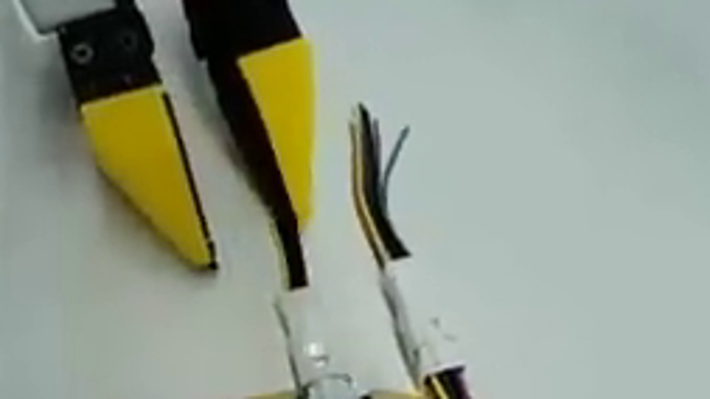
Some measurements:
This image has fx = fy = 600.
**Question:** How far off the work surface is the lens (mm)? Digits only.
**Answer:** 129

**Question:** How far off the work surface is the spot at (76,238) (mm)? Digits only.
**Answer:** 0

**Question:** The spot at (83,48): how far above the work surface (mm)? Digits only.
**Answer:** 50

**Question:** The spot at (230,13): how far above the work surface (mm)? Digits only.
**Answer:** 51

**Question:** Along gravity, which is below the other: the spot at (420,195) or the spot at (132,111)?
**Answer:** spot at (420,195)

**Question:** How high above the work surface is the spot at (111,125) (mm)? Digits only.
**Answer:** 37

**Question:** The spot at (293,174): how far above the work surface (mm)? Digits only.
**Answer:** 19

